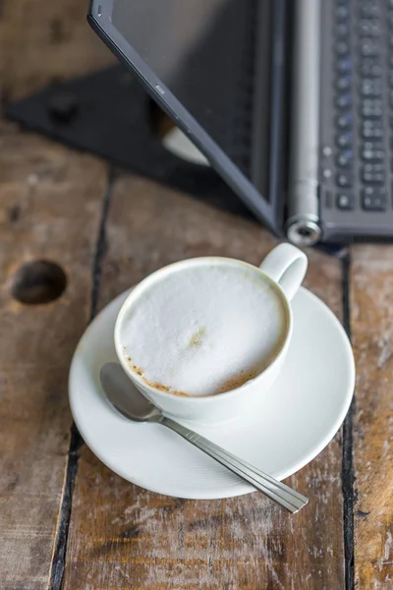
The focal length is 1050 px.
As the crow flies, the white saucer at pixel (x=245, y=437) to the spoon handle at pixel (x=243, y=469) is 1 inch.
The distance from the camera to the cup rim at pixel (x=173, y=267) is 22 inches.
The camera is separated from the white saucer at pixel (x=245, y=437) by 22 inches.
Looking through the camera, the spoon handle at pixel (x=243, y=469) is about 21 inches away.
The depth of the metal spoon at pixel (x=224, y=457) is 21 inches.
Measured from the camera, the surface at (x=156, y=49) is 22 inches away.
